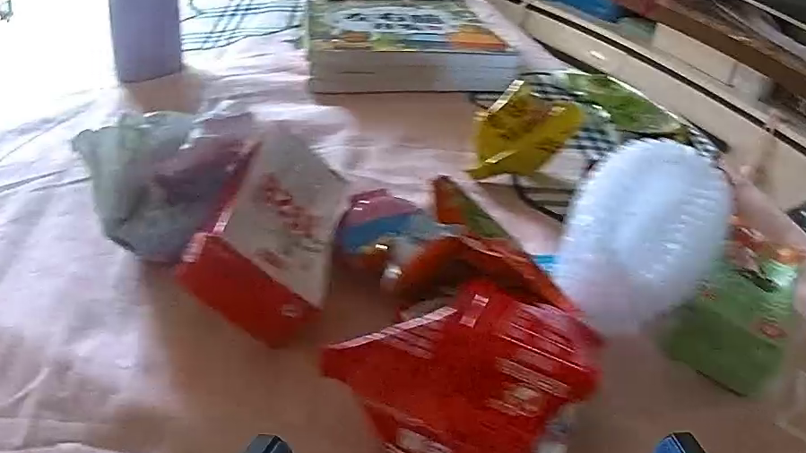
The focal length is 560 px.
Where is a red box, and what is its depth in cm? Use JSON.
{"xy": [469, 387], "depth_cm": 15.4}
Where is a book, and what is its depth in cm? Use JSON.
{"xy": [406, 38], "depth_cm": 39.1}
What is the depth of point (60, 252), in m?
0.21
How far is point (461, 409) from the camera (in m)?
0.15
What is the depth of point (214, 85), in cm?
35.7
